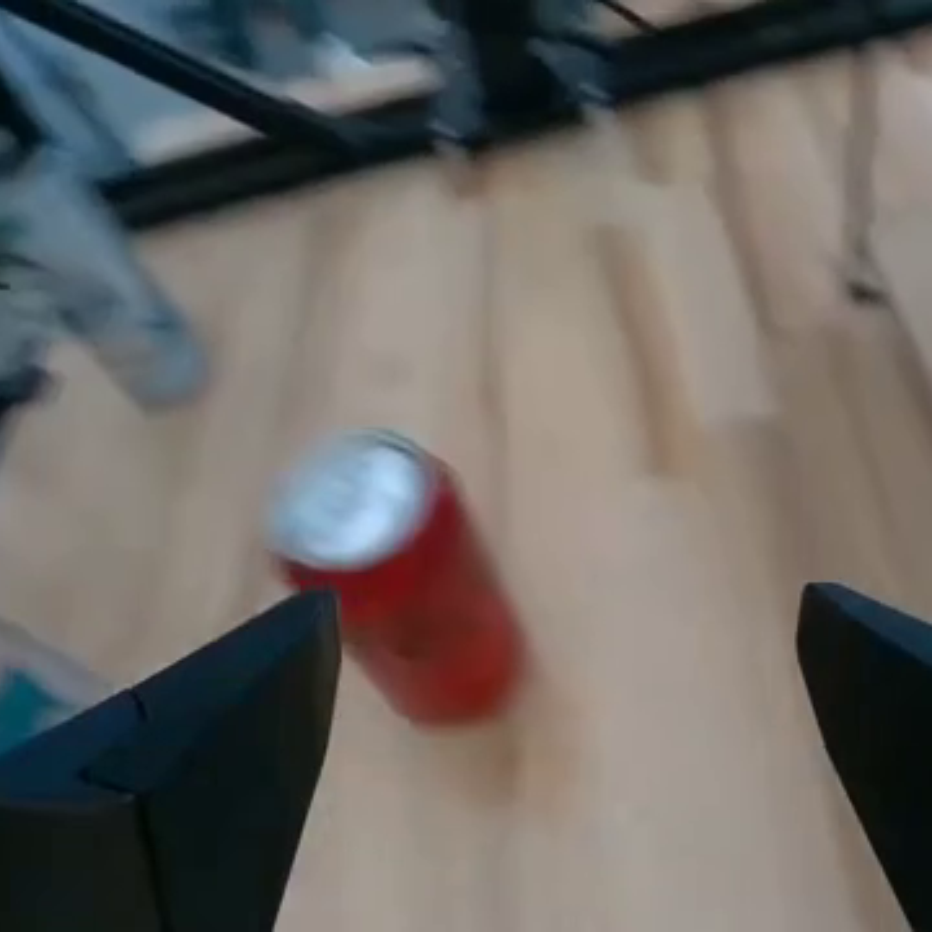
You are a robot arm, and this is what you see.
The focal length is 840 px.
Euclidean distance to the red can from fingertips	16 cm.
